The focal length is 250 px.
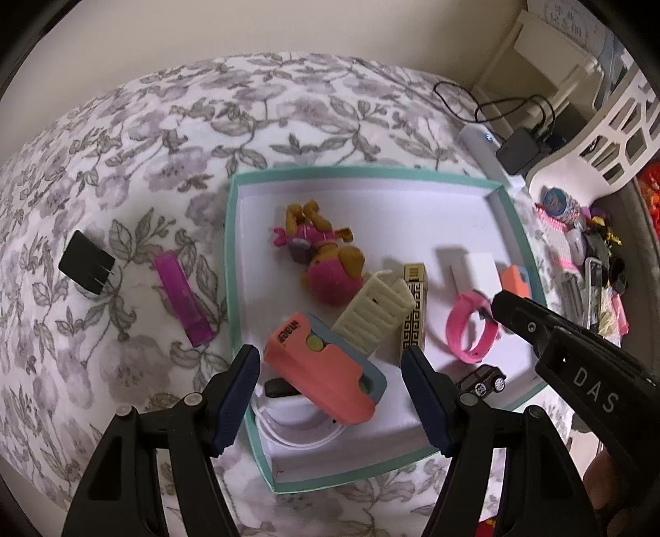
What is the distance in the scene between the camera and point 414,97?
1.005 feet

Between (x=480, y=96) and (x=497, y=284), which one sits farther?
(x=480, y=96)

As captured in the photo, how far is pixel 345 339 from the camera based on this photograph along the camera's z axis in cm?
15.9

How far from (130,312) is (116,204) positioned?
4.82 inches

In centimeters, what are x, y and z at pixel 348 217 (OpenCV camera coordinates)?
(1.7, -5.8, 21.5)

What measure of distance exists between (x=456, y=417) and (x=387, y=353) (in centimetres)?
11.9

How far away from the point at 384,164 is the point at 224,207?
169 millimetres

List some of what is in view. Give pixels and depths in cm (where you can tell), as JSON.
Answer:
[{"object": "floral cloth", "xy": [289, 103], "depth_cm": 25.4}, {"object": "orange-and-blue block", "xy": [322, 372], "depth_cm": 12.9}, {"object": "white ring", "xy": [297, 438]}, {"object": "translucent purple bar", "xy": [184, 302], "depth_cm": 16.8}, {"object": "black plug", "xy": [87, 269]}, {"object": "tray", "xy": [231, 269], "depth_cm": 16.5}]

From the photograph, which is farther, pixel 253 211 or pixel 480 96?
pixel 480 96

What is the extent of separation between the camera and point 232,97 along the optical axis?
0.247 metres

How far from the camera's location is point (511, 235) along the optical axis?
9.40 inches

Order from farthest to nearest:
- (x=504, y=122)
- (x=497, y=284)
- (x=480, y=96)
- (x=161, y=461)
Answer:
(x=480, y=96), (x=504, y=122), (x=497, y=284), (x=161, y=461)

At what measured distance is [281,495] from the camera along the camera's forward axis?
0.468 ft

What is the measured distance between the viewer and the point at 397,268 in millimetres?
209

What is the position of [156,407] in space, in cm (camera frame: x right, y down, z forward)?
(-13.5, 9.6, 14.8)

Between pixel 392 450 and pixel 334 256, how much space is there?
155mm

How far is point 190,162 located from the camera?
0.691ft

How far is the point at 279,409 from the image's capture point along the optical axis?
0.163 meters
